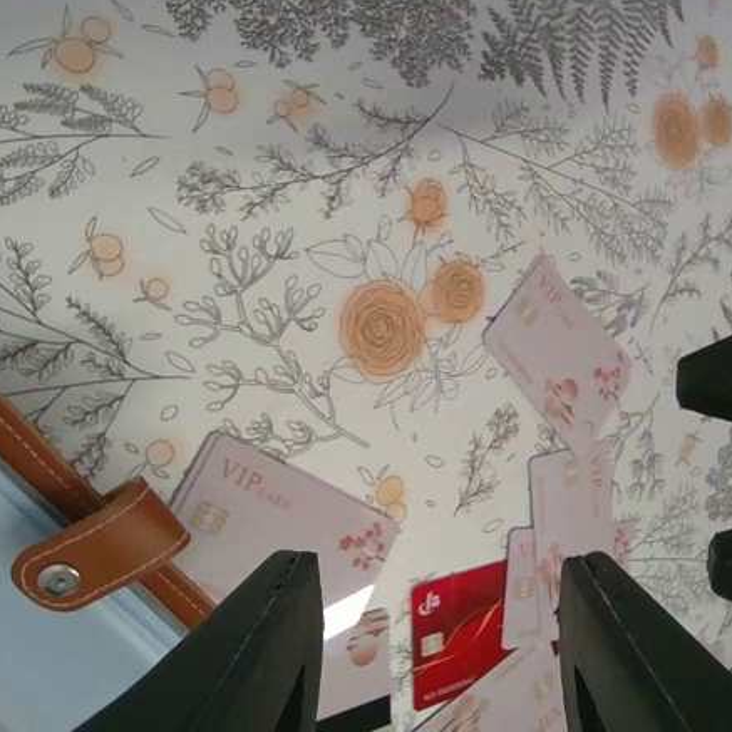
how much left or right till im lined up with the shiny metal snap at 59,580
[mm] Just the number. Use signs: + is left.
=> +99
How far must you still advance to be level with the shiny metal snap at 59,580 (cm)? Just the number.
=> 6.8
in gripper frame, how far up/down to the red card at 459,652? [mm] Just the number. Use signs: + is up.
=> -190
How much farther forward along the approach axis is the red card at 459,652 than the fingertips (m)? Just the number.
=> 0.154
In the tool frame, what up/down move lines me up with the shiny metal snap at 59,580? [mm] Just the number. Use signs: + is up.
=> -67
